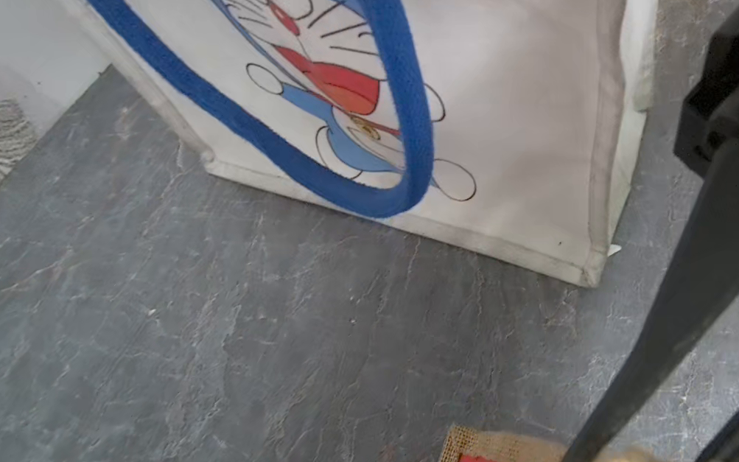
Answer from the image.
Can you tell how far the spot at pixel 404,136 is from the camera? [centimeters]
~21.8 cm.

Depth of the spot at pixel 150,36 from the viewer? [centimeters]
~29.6 cm.

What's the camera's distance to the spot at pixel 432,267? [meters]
~0.332 m.

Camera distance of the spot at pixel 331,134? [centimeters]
~29.0 cm.

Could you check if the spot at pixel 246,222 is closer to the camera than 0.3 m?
No.

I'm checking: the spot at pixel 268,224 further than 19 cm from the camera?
Yes.

